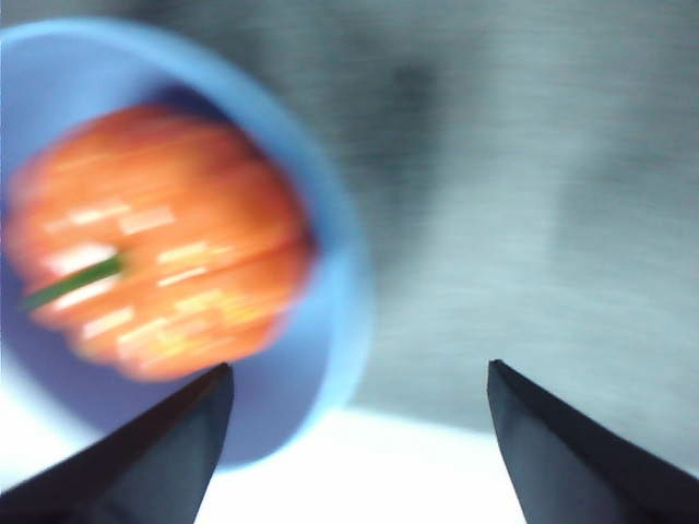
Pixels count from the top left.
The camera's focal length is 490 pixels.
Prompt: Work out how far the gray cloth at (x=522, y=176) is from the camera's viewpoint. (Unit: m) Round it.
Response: 0.15 metres

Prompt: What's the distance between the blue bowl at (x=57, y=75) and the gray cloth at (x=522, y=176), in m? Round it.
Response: 0.14 metres

